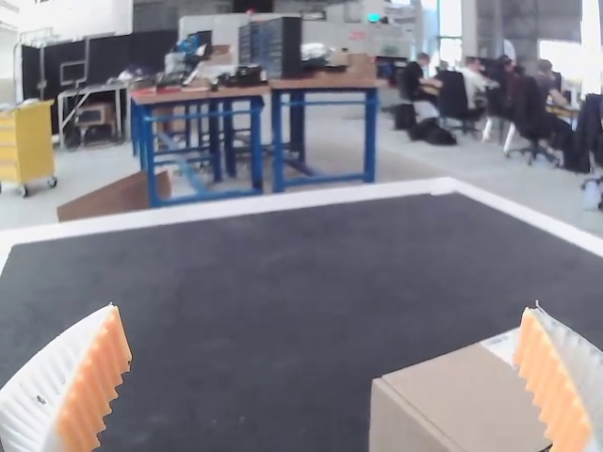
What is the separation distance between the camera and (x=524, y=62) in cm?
621.9

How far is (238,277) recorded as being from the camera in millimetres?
730

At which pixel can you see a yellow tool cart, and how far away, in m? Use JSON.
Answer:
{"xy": [27, 141], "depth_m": 4.106}

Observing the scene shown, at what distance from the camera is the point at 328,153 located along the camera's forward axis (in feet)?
17.479

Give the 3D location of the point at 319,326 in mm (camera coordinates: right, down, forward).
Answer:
(-6, 105, 600)

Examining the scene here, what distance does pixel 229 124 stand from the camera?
4.281 meters

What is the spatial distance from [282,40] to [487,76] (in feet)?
12.333

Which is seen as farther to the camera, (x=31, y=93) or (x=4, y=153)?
(x=31, y=93)

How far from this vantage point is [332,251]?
827 mm

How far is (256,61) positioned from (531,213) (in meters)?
2.766

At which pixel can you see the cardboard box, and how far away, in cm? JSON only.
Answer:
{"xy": [453, 410], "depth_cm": 31.7}

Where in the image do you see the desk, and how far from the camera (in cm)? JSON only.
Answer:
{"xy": [283, 282], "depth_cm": 71.8}

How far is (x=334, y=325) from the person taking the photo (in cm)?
60.3

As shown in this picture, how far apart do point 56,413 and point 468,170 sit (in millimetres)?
5137

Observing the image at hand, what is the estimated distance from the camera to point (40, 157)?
169.29 inches

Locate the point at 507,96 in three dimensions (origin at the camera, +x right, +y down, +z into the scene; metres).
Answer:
(2.138, -1.632, 5.577)

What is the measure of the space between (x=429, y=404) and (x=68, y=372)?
272 mm

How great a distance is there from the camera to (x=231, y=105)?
11.322ft

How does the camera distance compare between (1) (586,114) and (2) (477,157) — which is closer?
(1) (586,114)

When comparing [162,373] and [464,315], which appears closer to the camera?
[162,373]
